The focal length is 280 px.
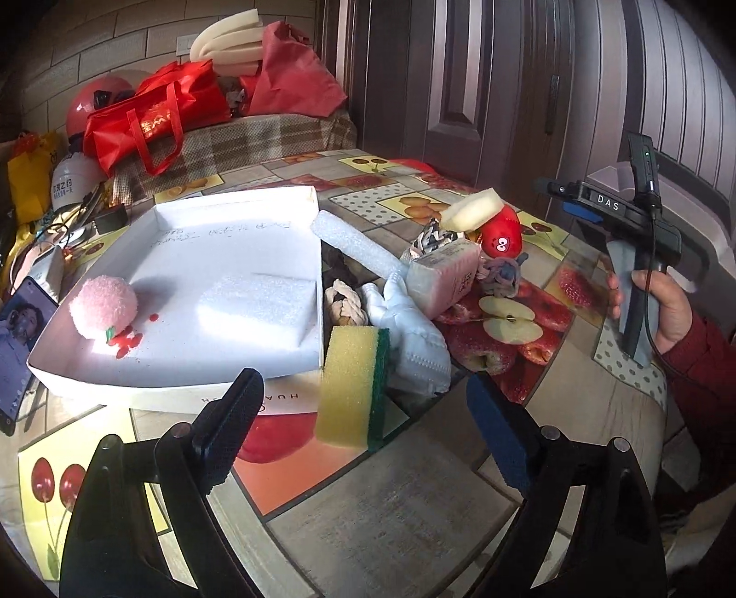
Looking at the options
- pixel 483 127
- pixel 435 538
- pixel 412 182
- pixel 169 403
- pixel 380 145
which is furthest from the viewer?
pixel 380 145

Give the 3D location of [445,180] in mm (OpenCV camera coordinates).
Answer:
(172, -260, 553)

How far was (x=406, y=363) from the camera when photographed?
0.15 meters

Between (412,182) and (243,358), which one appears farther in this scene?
(412,182)

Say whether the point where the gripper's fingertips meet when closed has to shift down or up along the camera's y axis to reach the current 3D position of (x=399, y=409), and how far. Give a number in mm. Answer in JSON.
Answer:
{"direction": "down", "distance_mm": 32}

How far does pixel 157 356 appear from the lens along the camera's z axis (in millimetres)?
172

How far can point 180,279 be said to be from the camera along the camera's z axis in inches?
9.74

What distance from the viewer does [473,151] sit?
0.73 meters

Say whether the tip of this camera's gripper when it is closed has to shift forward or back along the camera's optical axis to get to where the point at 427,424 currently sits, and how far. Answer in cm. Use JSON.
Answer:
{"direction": "forward", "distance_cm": 2.8}

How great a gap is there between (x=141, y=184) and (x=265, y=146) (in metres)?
0.37

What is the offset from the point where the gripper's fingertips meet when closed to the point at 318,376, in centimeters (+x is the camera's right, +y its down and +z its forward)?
(-2.2, 0.1, 0.1)

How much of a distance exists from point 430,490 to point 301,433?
80 millimetres

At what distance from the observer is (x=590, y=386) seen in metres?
0.17

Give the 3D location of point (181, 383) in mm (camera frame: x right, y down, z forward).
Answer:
(-125, 56, 159)

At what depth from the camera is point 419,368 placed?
15.5 centimetres

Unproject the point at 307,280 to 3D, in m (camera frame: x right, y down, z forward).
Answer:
(-0.048, -0.018, 0.231)

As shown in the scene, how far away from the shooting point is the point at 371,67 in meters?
0.69

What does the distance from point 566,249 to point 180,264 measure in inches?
20.93

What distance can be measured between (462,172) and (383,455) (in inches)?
34.56

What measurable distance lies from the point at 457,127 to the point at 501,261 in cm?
73.7

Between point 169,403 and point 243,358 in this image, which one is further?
point 243,358

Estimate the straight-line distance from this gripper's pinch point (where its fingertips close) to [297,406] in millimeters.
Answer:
48

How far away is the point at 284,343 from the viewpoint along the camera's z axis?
0.20 meters

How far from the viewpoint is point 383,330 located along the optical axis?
0.14 meters

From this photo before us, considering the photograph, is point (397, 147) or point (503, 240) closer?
point (503, 240)

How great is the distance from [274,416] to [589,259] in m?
0.47

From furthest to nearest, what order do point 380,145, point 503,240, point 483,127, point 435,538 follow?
1. point 380,145
2. point 483,127
3. point 503,240
4. point 435,538
